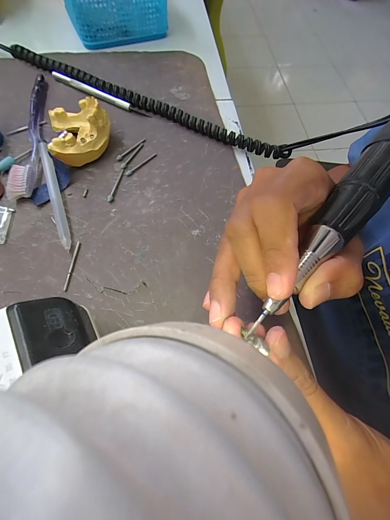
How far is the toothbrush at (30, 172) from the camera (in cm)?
27.3
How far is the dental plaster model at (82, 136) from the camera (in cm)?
25.9
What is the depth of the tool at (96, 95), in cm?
30.8
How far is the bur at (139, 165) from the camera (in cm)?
26.5
